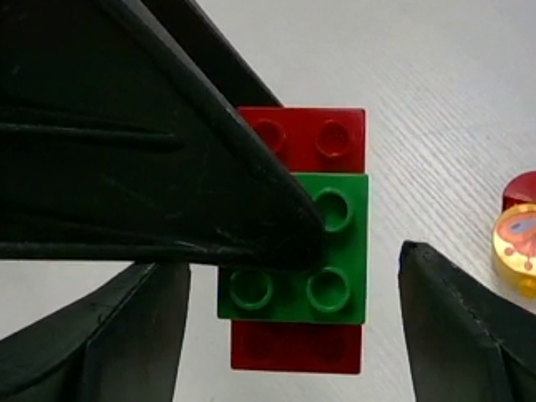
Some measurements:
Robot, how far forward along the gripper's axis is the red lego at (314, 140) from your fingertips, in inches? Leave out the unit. 0.9
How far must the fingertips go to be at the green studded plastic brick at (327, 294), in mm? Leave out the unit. 16
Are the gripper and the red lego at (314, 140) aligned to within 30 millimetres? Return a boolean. True
